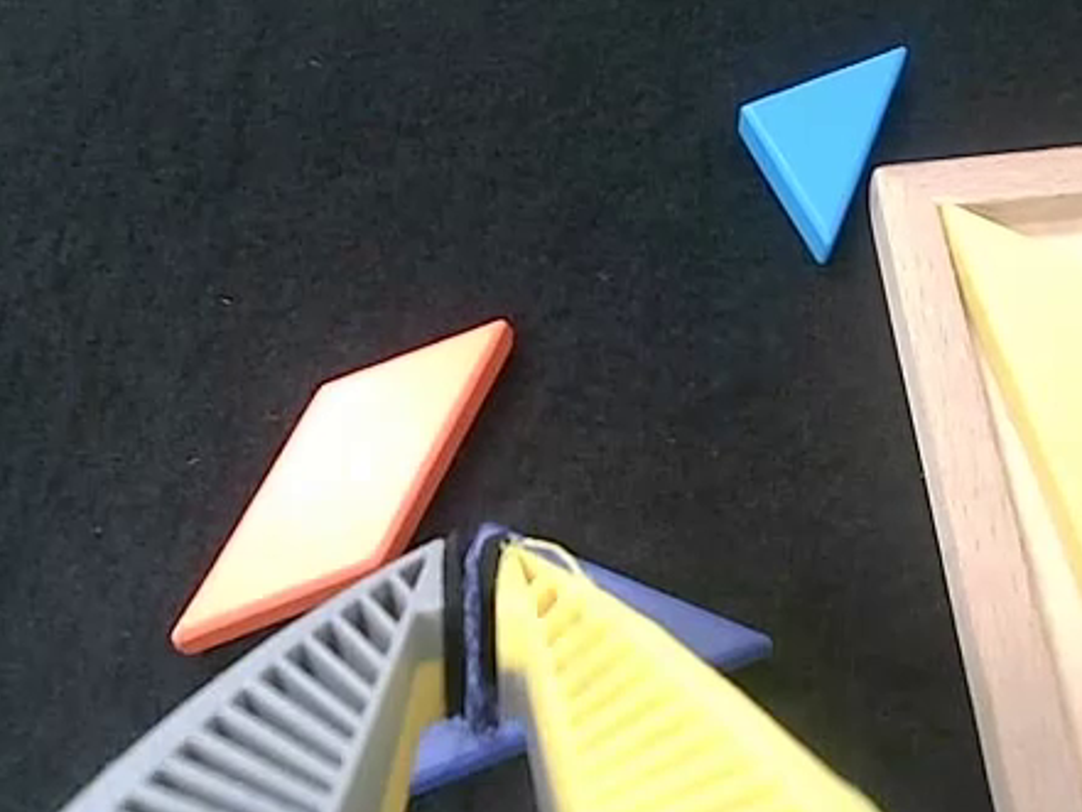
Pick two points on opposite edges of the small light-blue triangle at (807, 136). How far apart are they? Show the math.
Actual span ≈ 2.5 cm
Endpoints: (738, 111), (870, 159)
Span in pixels = √((870 − 738)² + (159 − 111)²) = 140 px
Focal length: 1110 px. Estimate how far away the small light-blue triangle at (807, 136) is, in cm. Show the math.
Depth = focal length × actual span / span in pixels = 1110 × 2.5 / 140 = 19.8 cm
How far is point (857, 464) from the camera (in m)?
0.180
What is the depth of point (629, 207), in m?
0.208
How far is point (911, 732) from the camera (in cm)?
16.2
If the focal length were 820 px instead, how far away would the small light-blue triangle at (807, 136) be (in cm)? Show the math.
Depth = focal length × actual span / span in pixels = 820 × 2.5 / 140 = 14.6 cm
